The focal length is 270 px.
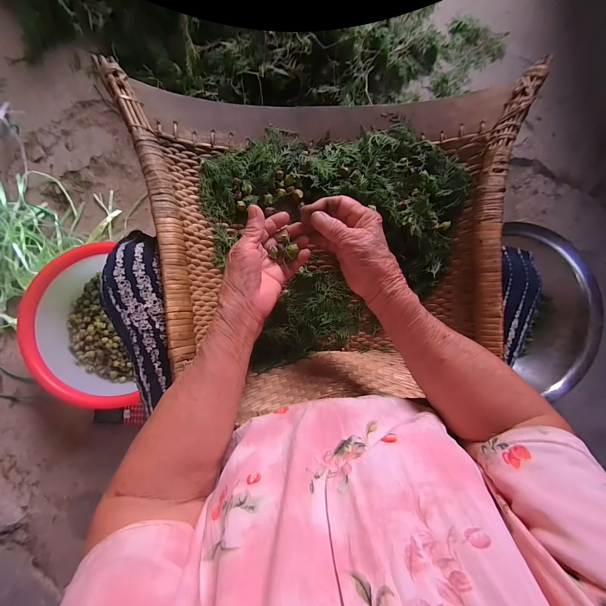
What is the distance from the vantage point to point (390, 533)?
178 mm

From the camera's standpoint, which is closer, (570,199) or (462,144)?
(462,144)

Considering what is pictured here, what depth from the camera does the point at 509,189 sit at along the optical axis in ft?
2.68

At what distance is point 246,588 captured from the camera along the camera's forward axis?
0.16m

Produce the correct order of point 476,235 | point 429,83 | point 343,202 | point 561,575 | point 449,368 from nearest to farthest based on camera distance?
point 561,575, point 449,368, point 343,202, point 476,235, point 429,83

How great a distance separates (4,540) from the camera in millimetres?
619

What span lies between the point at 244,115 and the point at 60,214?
64.5cm

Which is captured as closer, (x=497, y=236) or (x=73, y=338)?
(x=497, y=236)

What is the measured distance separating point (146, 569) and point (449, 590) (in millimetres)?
184

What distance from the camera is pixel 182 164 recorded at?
0.35m

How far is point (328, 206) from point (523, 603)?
1.053 ft

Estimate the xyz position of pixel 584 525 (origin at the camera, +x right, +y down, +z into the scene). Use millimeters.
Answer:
(172, 136, 163)

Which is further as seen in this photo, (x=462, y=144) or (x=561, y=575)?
(x=462, y=144)

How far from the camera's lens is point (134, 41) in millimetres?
655

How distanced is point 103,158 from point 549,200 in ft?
4.29

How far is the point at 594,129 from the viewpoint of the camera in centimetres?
83.3

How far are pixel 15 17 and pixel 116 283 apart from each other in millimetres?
987

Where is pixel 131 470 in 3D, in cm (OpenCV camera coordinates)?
(-14.4, 14.0, 22.4)

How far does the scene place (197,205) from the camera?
0.37 metres

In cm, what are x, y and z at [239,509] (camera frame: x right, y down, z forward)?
(-4.7, 15.2, 19.7)

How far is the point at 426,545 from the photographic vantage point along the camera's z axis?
17.2cm

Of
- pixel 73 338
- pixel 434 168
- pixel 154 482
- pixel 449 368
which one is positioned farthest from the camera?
pixel 73 338

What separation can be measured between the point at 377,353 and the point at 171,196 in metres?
0.37
